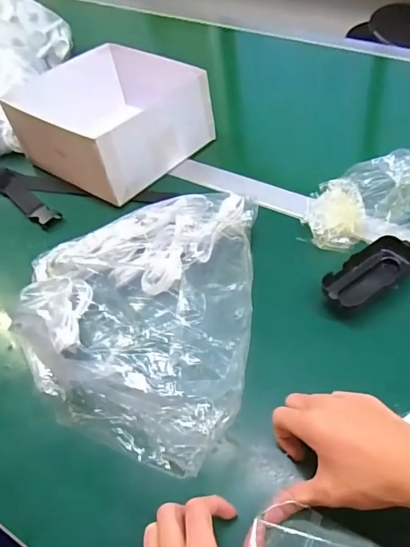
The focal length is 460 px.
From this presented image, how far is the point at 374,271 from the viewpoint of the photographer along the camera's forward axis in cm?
48.8

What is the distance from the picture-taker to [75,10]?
1863mm

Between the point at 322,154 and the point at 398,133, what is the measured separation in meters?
0.389

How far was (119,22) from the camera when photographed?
1.980 metres

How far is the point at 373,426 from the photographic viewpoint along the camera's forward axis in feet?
0.976

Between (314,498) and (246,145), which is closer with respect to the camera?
(314,498)

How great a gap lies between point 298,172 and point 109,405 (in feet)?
6.989

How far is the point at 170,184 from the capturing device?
0.682 m

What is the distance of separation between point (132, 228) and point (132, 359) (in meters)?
0.150

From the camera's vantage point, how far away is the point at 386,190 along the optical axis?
1.773 ft

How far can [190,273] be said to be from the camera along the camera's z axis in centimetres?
52.7

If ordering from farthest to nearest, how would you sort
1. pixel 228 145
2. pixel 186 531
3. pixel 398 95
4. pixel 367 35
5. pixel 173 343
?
pixel 228 145
pixel 398 95
pixel 367 35
pixel 173 343
pixel 186 531

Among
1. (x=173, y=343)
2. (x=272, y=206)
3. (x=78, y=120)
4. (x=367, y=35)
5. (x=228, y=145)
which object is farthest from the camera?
(x=228, y=145)

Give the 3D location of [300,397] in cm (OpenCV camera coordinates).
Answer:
(7.9, 10.2, 36.2)

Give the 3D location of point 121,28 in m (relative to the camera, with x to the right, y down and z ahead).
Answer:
(-0.302, -0.907, 1.992)

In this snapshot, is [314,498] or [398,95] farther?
[398,95]

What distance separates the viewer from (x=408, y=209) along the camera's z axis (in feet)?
1.628

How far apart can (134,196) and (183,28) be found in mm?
1576

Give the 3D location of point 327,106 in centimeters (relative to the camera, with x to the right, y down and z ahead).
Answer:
(54.3, -71.5, 211.7)

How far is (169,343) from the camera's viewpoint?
0.460 m

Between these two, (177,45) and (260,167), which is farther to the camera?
(260,167)

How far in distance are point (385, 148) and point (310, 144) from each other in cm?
37.7

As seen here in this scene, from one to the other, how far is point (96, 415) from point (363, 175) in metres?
0.422
